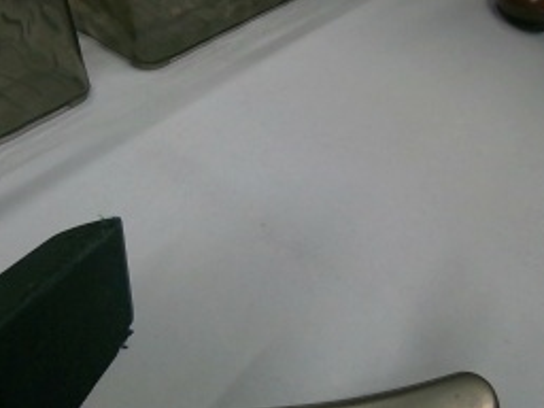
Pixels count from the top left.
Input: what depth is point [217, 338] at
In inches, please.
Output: about 5 in
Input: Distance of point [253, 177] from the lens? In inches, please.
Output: about 7 in
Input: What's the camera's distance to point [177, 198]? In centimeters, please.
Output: about 17 cm
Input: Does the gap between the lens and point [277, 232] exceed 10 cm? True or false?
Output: true
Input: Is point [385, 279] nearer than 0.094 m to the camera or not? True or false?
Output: false
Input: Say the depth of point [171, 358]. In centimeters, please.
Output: about 13 cm
